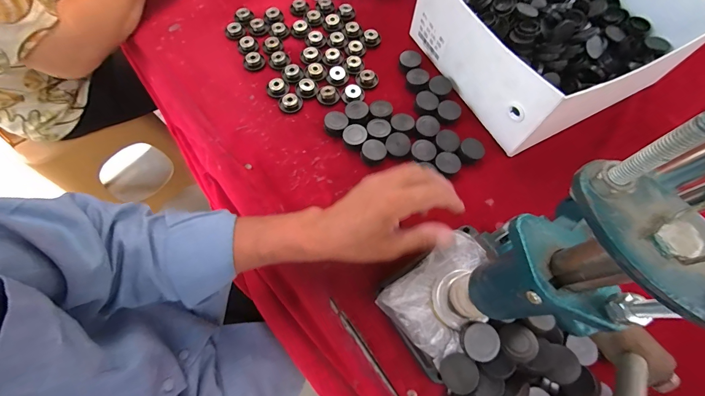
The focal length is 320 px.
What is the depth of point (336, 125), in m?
0.436
